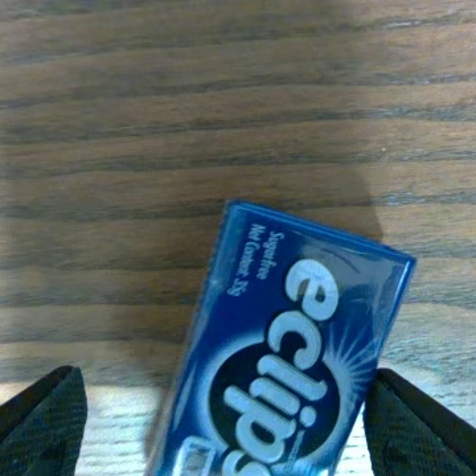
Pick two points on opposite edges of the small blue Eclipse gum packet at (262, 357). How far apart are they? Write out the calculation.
Actual size ≈ 3.7 cm
Endpoints: (189, 335), (366, 389)
Size in pixels = √((366 − 189)² + (389 − 335)²) = 185 px
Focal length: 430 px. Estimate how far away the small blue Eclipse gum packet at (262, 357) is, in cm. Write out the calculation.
Distance = focal length × actual size ÷ size in pixels = 430 × 3.7 ÷ 185 = 8.6 cm
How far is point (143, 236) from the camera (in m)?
0.10
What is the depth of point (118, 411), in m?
0.11
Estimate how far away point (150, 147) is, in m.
0.10
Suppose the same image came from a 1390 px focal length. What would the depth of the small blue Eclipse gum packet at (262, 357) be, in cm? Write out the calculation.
Distance = focal length × actual size ÷ size in pixels = 1390 × 3.7 ÷ 185 = 27.8 cm
